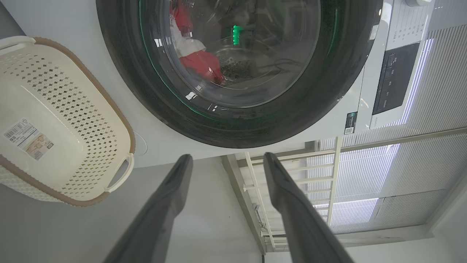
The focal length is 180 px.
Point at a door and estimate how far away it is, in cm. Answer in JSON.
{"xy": [255, 127], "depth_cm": 42.8}
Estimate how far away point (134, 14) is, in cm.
31.0
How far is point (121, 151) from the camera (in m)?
0.46
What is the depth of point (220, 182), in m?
1.57
